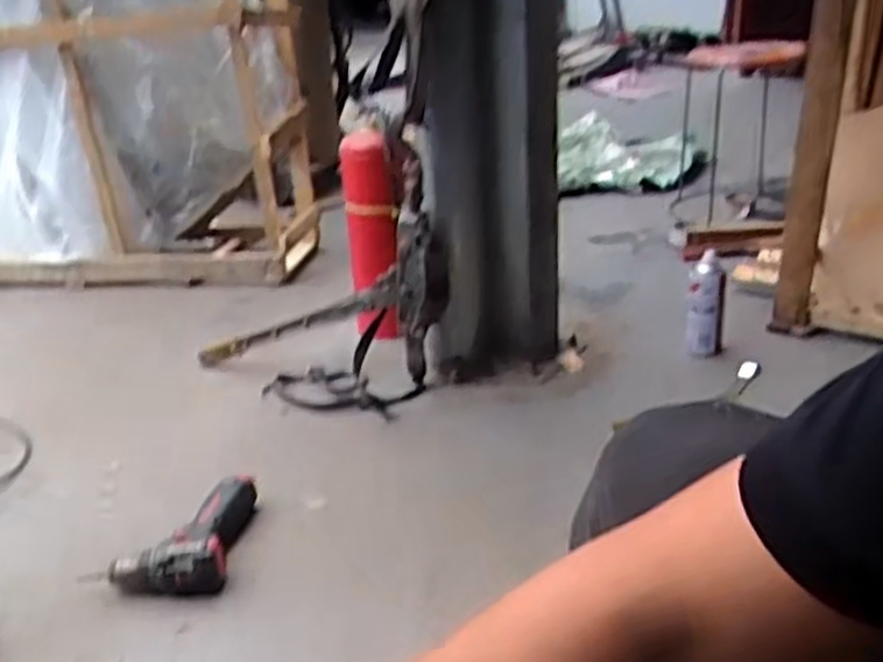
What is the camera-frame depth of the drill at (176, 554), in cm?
115.2
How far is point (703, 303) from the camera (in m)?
1.553
